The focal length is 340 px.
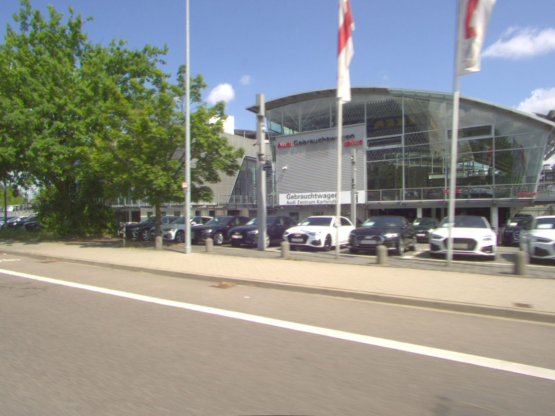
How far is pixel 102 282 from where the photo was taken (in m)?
7.91

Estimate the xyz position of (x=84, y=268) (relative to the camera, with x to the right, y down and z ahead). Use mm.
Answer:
(-5688, 1712, 9980)

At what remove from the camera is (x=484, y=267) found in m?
8.70

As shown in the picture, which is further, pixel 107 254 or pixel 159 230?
pixel 159 230

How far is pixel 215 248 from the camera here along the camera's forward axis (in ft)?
46.6

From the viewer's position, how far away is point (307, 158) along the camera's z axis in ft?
103

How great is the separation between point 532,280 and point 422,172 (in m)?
56.2

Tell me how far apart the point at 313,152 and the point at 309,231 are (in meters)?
19.0

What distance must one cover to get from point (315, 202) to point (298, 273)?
71.0 ft

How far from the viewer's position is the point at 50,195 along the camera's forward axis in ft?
66.0

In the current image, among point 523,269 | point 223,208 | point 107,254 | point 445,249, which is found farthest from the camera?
point 223,208

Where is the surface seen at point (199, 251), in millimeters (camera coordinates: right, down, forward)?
(-2863, 1525, 12484)

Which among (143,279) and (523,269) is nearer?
(523,269)

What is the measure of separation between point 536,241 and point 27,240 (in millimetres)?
21969

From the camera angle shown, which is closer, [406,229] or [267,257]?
[267,257]

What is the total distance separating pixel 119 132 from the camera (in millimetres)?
12491

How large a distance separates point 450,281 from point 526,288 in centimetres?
125

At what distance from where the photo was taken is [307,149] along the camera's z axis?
103 feet

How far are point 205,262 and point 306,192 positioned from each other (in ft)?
72.3

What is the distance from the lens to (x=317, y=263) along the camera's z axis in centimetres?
926

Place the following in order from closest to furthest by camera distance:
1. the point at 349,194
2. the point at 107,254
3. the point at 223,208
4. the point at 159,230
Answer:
the point at 107,254
the point at 159,230
the point at 349,194
the point at 223,208

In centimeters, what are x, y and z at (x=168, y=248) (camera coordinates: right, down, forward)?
(-441, 156, 1372)

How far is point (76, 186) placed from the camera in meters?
21.4
